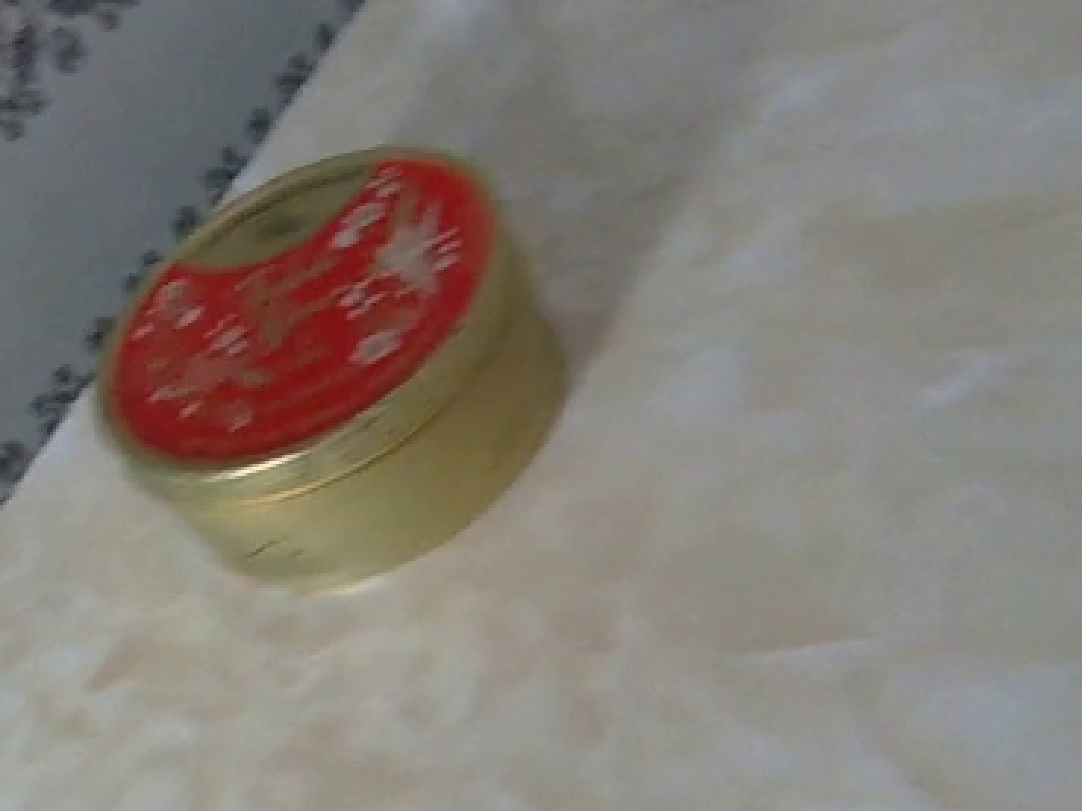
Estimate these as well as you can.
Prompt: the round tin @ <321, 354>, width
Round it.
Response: Probably around 9 centimeters.

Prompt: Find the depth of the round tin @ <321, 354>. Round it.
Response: Around 23 centimeters.

